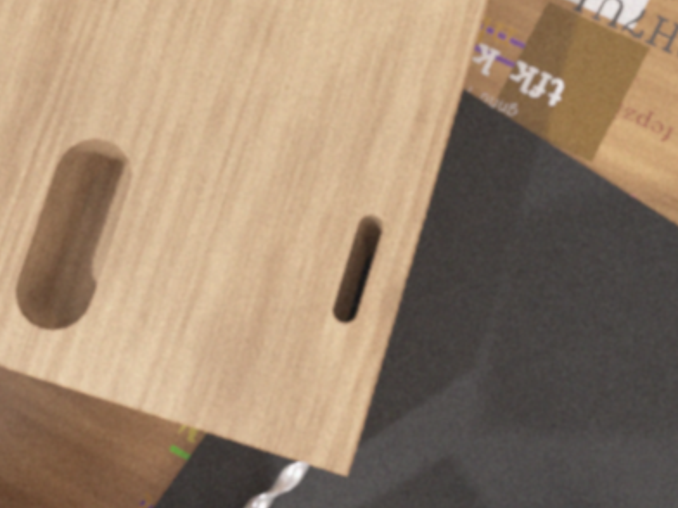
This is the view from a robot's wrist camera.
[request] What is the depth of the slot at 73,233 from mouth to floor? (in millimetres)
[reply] 16 millimetres
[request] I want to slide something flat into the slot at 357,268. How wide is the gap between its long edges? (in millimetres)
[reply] 6 millimetres
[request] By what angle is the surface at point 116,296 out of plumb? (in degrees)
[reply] 90°
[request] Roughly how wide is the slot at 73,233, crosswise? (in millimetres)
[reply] 18 millimetres
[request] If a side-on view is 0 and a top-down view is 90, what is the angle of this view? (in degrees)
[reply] 79°
